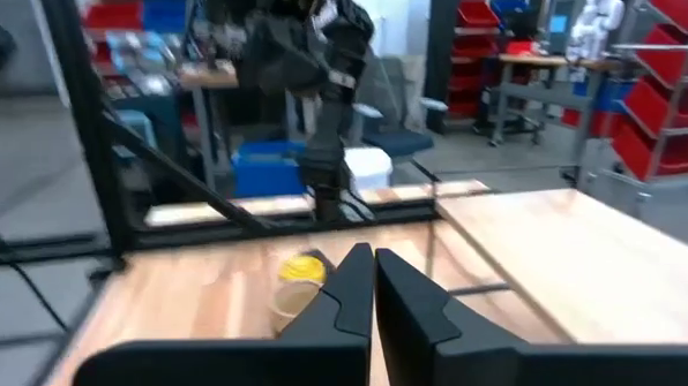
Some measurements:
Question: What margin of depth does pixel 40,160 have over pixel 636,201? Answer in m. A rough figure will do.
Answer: 1.1 metres

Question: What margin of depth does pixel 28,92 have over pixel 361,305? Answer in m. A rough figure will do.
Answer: 4.5 metres

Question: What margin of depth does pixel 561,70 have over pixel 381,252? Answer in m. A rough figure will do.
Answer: 3.6 metres

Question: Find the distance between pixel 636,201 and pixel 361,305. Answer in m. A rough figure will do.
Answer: 3.4 metres

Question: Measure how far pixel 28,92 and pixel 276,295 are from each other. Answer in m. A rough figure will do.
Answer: 5.8 metres

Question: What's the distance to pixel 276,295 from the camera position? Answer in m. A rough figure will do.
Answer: 0.4 metres

